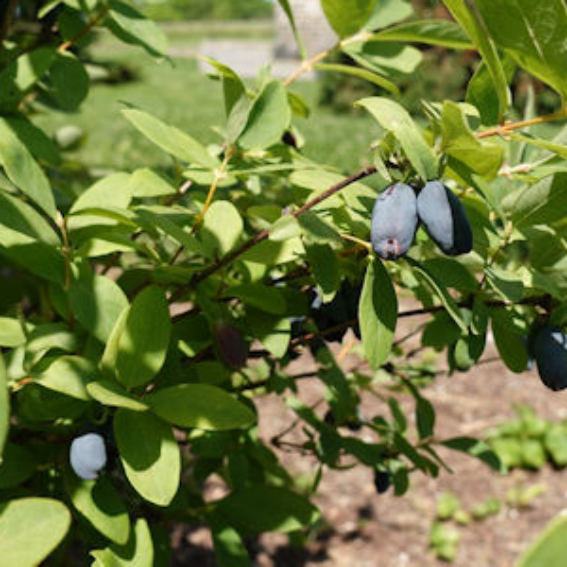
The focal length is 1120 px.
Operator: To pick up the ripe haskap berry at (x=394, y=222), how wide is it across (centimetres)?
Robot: 1.2 centimetres
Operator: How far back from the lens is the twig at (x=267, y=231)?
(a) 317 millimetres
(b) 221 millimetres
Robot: a
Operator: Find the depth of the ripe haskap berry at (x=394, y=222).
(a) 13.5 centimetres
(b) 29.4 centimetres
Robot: b
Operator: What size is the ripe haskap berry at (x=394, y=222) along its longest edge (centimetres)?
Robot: 2.0 centimetres
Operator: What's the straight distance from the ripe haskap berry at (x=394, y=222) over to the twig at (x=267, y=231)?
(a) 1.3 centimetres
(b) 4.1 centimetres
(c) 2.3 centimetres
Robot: b
